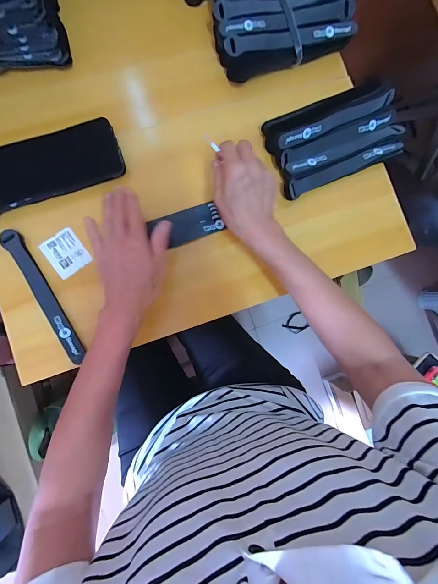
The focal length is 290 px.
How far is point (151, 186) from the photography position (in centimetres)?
42.7

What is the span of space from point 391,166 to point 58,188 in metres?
1.005

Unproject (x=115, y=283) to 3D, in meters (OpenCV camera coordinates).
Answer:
(-0.115, -0.009, 0.320)

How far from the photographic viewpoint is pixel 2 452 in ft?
1.604

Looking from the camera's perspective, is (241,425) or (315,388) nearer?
(241,425)

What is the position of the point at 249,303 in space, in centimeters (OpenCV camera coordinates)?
(4.5, 1.7, 42.2)

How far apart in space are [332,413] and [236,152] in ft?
2.584

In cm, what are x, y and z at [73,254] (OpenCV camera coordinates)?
(-20.1, -5.2, 40.0)

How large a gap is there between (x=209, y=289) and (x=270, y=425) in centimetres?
20.3

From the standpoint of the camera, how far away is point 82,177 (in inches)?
16.14

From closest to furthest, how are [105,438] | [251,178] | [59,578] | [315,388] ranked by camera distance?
[59,578] < [105,438] < [251,178] < [315,388]

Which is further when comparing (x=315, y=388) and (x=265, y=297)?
(x=315, y=388)

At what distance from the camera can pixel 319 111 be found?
40.4 centimetres

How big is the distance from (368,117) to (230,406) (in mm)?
470

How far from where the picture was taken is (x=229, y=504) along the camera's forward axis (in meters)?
0.227

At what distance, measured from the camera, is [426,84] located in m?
1.004

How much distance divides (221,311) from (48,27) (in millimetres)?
434

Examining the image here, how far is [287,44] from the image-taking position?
42.0 cm

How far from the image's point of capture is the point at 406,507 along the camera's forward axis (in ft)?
0.634

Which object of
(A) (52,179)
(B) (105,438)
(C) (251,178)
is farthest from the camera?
(A) (52,179)

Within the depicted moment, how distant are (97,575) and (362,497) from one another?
0.204 meters

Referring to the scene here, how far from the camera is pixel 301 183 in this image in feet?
1.374
